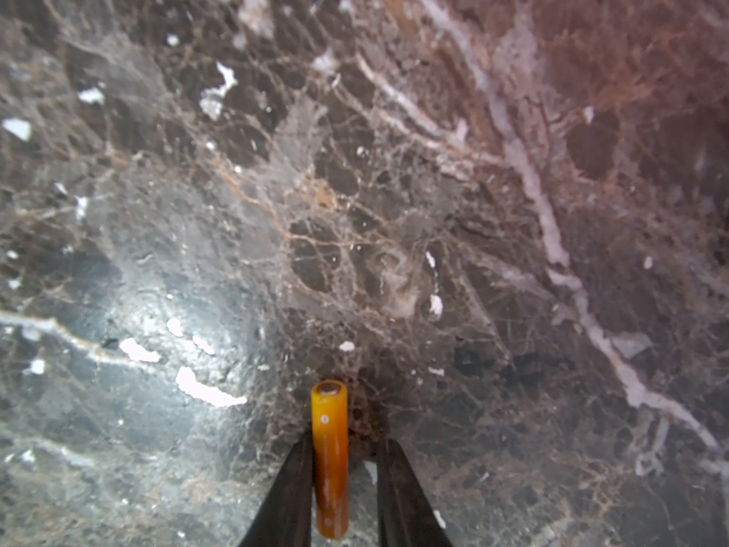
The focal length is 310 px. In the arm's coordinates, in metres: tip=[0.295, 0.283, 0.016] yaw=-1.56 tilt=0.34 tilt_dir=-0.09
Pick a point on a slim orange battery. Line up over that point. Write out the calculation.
Slim orange battery: pixel (330, 392)
Where the gripper would land: (339, 459)
Error right in the image ≈ -0.003 m
Error up in the image ≈ 0.023 m
Image right, in the arm's axes = (cos(yaw), sin(yaw)) = (cos(-1.56), sin(-1.56)) = (0.011, -1.000)
Image up, in the arm's axes = (-sin(yaw), cos(yaw)) = (1.000, 0.011)
Move = error right × image right + error up × image up = -0.003 × (0.011, -1.000) + 0.023 × (1.000, 0.011) = (0.023, 0.003) m
New position = tip + move = (0.295, 0.283) + (0.023, 0.003) = (0.318, 0.286) m
Distance to move = √(0.023² + 0.003²) = 0.023 m
Lined up before the move (within 0.02 m)? 0.023 ≥ 0.02, so no
